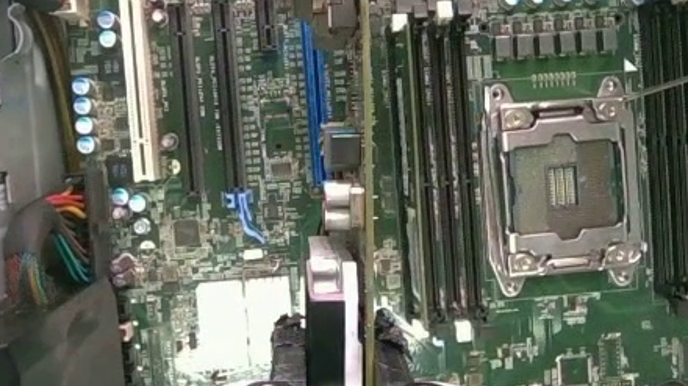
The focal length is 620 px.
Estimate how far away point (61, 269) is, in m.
0.252
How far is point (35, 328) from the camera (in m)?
0.197
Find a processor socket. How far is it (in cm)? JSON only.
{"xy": [560, 189], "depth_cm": 29.6}
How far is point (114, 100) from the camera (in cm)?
29.1
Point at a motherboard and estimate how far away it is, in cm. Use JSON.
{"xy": [560, 227], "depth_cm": 29.7}
